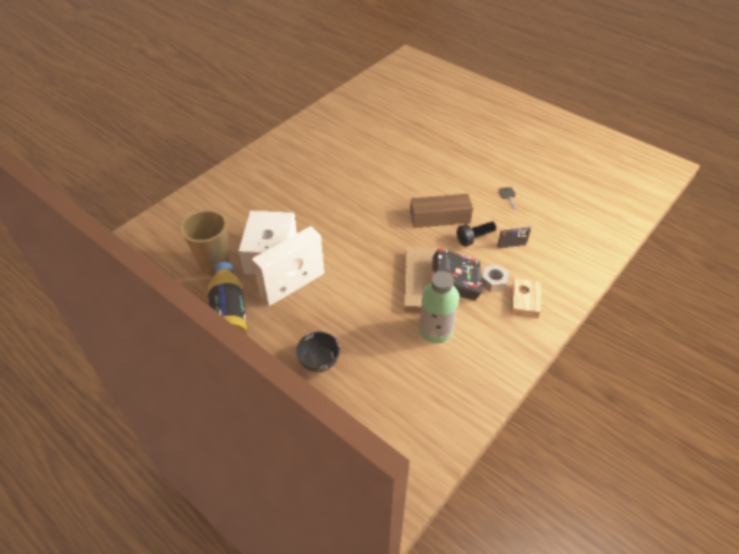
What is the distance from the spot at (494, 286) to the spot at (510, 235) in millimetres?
106

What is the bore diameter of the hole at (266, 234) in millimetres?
24

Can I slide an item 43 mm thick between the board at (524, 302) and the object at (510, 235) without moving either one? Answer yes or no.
yes

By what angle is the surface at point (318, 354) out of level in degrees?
2

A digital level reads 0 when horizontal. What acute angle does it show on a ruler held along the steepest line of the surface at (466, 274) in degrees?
21

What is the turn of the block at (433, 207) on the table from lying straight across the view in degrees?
7

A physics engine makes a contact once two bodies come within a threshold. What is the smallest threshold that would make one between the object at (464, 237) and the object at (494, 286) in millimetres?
58

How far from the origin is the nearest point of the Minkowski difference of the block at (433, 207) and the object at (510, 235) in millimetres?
69

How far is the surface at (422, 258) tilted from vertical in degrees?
90

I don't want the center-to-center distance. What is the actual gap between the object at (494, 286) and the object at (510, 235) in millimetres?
55

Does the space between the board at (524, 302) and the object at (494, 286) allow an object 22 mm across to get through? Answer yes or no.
no

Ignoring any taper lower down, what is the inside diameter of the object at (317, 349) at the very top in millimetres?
61

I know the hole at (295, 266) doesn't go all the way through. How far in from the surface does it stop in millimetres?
5

